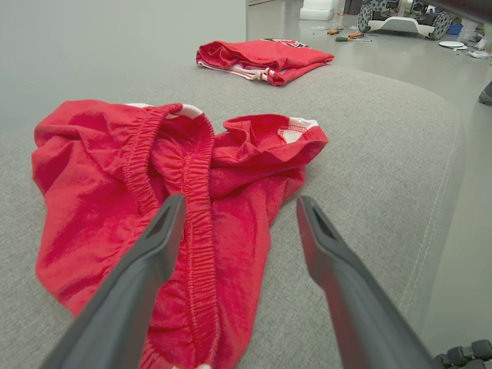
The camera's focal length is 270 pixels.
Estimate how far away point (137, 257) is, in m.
0.07
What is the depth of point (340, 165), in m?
0.27
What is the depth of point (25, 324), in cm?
14.8
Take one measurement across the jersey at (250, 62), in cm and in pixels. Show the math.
Real span ~ 24.6 cm
Opposite edges: (197, 62), (327, 62)
Apparent span = 327 - 197 = 130 px
